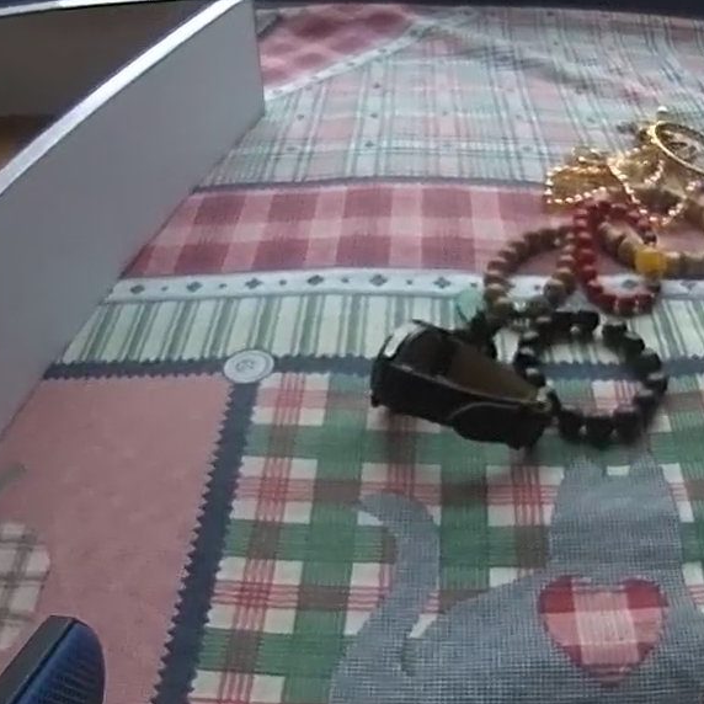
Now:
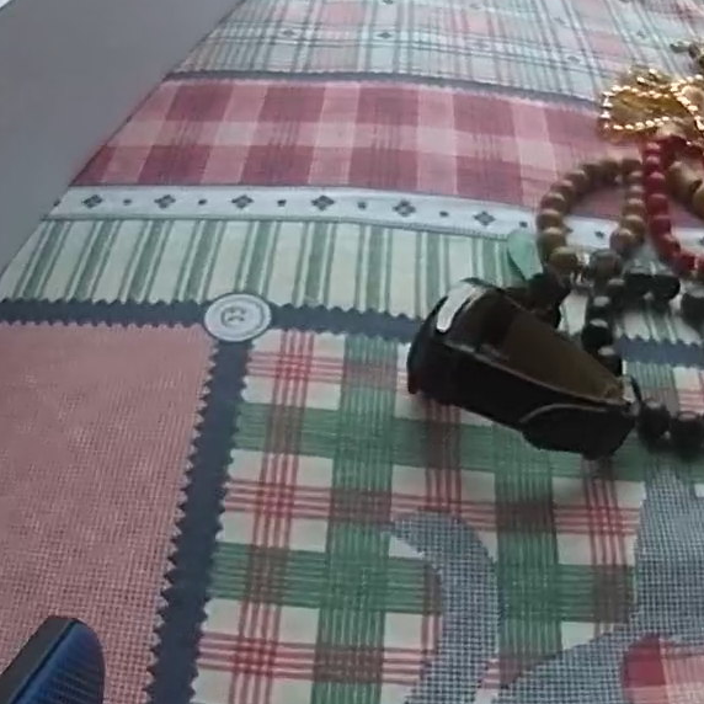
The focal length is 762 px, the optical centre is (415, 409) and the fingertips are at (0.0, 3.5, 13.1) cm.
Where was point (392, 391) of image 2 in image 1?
[364, 411]
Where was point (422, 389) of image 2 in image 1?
[383, 404]
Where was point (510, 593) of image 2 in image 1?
[449, 548]
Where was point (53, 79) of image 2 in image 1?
[102, 196]
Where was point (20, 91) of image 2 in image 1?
[77, 206]
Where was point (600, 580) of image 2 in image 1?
[521, 537]
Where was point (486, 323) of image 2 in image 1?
[435, 357]
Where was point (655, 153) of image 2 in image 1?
[583, 217]
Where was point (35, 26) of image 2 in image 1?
[85, 157]
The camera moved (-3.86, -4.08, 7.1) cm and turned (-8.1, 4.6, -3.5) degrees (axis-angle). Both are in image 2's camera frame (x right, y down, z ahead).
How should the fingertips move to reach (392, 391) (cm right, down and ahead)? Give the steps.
In image 1: (364, 411)
Lens distortion: small
Without the rotation = (364, 411) rotated by (8.1, -4.6, 3.5) degrees = (304, 297)
Parallax in y = 297 - 391 = -94 px
Pixels from centre = 297 - 409 = -112 px
Depth = (focal length · move down - pixels from centre · move ahead) / parallax = (762 · (-4.08) - (-112) · 7.1) / (-94) = (-3108.96 - (-795.2)) / (-94) = -2313.76 / (-94) = 24.6 cm
Right of the camera = (x - centre x) · depth / focal length = (392 - 415) · 24.6 / 762 = -0.7 cm
Down from the camera = (y - centre y) · depth / focal length = (391 - 409) · 24.6 / 762 = -0.6 cm
Offset = (right, down, depth) - fingertips = (-0.7, -0.6, 24.6) - (0.0, 3.5, 13.1) = (-0.7, -4.1, 11.5) cm
Between the fingers? no
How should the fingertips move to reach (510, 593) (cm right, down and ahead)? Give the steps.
In image 1: (449, 548)
Lens distortion: small
Without the rotation = (449, 548) rotated by (8.1, -4.6, 3.5) degrees = (383, 439)
Parallax in y = 439 - 593 = -154 px
Pixels from centre = 439 - 409 = 30 px
Depth = (focal length · move down - pixels from centre · move ahead) / parallax = (762 · (-4.08) - 30 · 7.1) / (-154) = (-3108.96 - 213) / (-154) = -3321.96 / (-154) = 21.6 cm
Right of the camera ≈ 2.7 cm
Down from the camera ≈ 5.4 cm
Offset = (right, down, depth) - fingertips = (2.7, 5.4, 21.6) - (0.0, 3.5, 13.1) = (2.7, 1.9, 8.5) cm
Between the fingers? no
